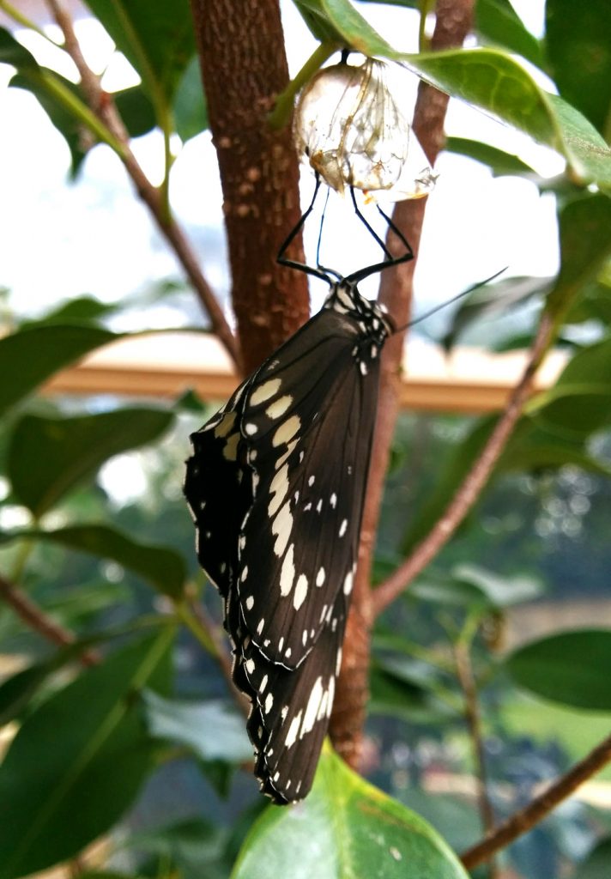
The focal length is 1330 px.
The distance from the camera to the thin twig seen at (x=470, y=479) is 22.5 centimeters.
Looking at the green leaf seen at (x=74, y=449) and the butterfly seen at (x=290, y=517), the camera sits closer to the butterfly.
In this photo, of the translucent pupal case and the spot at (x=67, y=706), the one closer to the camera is the translucent pupal case.
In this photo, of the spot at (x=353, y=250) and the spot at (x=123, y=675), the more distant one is the spot at (x=123, y=675).
